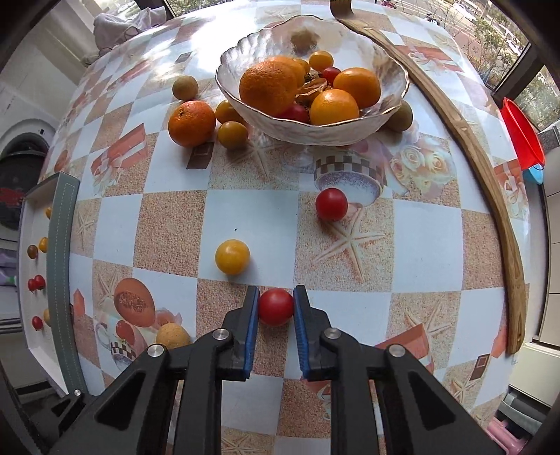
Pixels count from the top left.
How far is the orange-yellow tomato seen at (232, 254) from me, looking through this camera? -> About 12.2 centimeters.
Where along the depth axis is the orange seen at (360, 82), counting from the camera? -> About 10.9 centimeters.
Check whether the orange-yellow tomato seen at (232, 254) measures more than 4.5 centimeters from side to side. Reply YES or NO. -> NO.
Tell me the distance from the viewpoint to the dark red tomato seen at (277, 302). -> About 11.3 centimeters.
